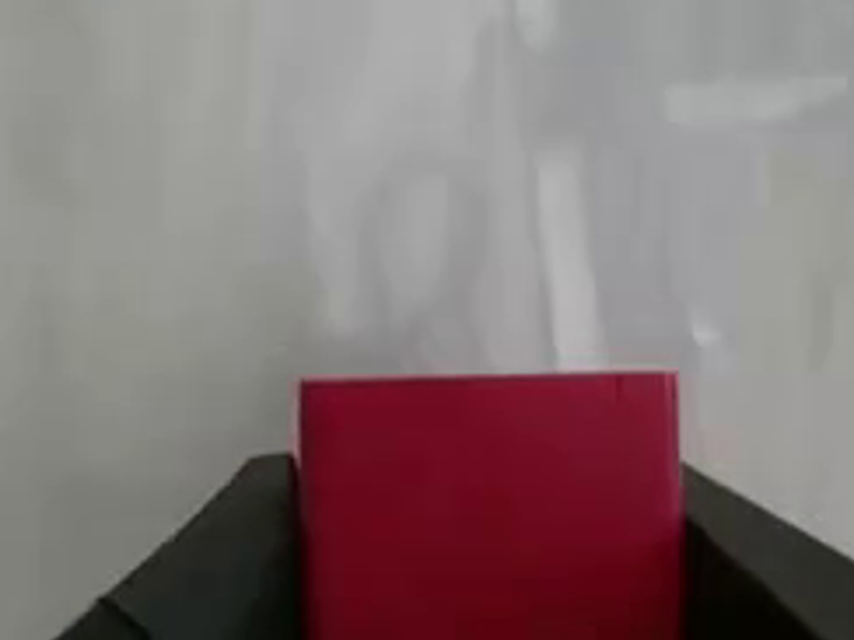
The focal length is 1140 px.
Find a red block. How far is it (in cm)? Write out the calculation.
Location: (495, 487)
Edge pixels: (304, 575), (682, 565)
Span in the image = √((682 - 304)² + (575 - 565)²) = 378 px
Physical span ≈ 2.9 cm
Distance from the camera = focal length · physical span / span in the image = 1140 · 2.9 / 378 = 8.7 cm
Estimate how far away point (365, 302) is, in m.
0.179
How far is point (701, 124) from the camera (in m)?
0.182
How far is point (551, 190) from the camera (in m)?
0.181
